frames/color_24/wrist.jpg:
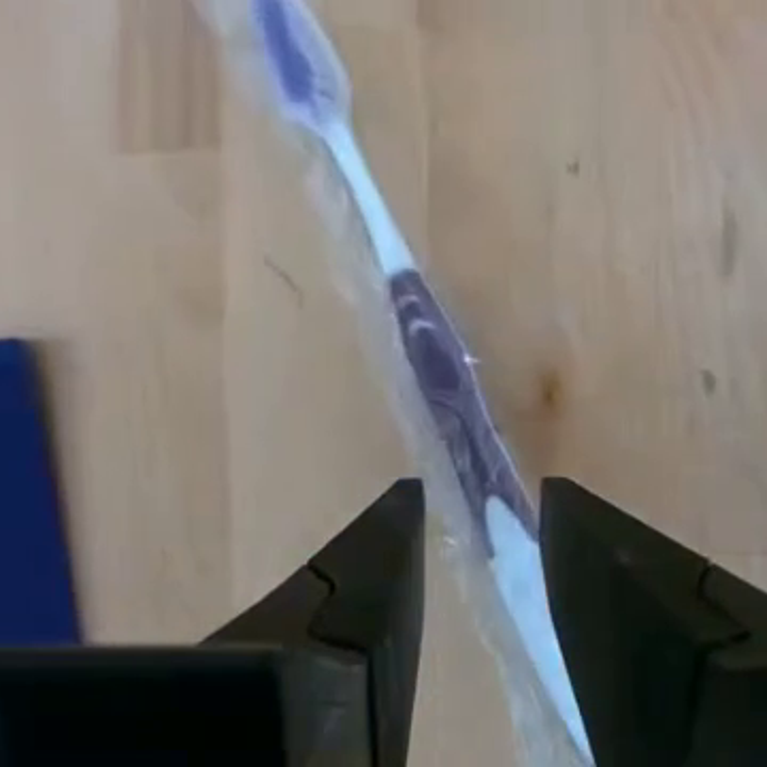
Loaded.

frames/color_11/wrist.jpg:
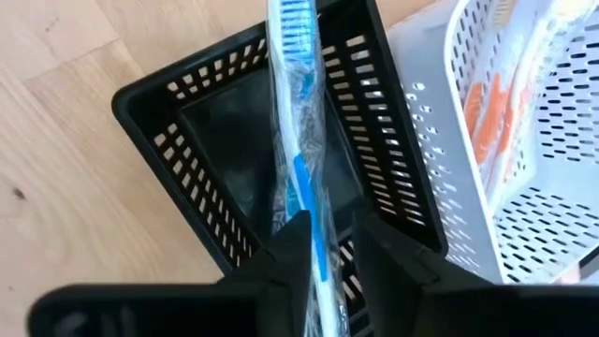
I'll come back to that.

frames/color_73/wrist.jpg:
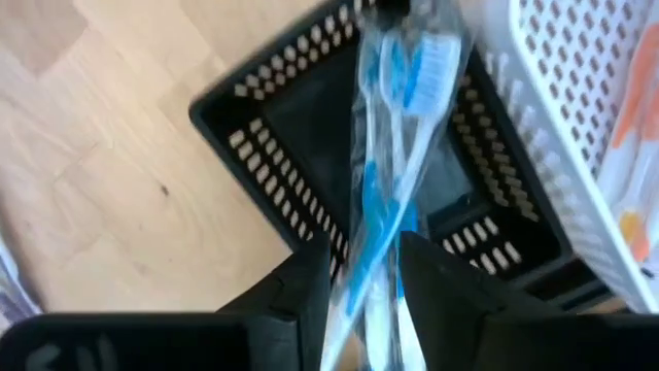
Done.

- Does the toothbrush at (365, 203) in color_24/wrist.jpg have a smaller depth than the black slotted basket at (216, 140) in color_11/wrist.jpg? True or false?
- true
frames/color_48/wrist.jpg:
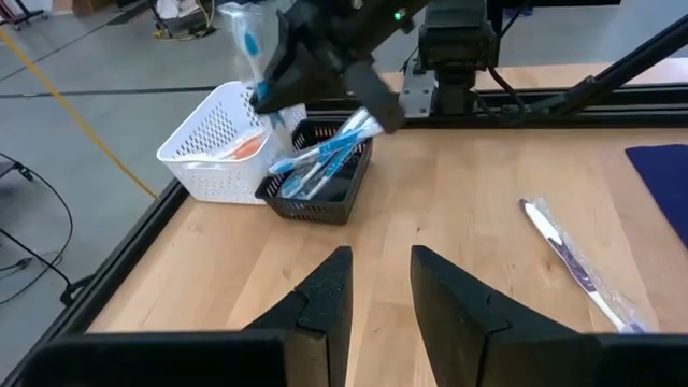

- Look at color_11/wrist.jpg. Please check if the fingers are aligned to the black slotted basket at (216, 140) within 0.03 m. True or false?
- false
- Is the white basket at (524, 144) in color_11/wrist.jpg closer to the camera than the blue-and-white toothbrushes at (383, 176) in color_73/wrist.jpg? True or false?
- false
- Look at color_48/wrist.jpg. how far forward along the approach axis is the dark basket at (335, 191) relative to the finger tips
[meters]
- approximately 0.327 m
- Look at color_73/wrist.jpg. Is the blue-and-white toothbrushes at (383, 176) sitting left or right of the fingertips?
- right
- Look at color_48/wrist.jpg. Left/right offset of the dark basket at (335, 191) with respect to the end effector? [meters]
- 0.025 m left
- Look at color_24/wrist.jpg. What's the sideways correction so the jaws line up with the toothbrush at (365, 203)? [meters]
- 0.020 m left
